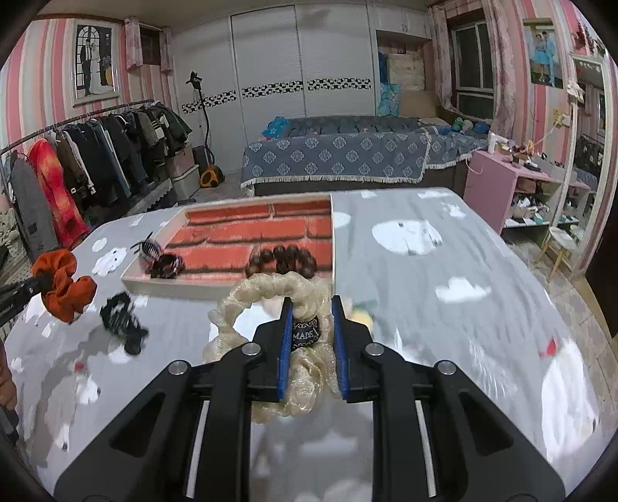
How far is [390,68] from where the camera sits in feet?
8.741

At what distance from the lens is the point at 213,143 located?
126.99 inches

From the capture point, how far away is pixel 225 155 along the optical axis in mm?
3343

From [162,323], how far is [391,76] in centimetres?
388.0

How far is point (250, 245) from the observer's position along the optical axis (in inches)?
15.27

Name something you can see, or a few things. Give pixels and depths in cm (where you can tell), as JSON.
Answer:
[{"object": "dark scrunchie", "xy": [168, 265], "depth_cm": 33.5}, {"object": "grey cloud-print tablecloth", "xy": [444, 278], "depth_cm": 27.1}, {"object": "cream organza scrunchie", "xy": [270, 289], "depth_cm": 11.2}, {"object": "black hair clip", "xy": [122, 320], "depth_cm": 21.1}, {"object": "brown bead bracelet", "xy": [284, 260]}]

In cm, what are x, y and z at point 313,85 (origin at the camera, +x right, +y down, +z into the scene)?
(6.3, -226.1, 282.1)

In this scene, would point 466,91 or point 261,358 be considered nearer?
point 261,358

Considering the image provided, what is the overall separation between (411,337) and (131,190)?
2.156 meters

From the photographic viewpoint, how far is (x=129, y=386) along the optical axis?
0.176 m

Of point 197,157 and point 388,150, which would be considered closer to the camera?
point 388,150

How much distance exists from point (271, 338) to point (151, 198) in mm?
2538

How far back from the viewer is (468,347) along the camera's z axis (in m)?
0.187

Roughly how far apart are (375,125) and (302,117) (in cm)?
106.0

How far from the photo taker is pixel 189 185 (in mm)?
2778

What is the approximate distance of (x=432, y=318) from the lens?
0.743 feet

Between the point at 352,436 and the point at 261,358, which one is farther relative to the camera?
the point at 352,436

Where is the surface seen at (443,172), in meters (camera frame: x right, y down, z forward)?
(1.009, -0.548, 1.526)
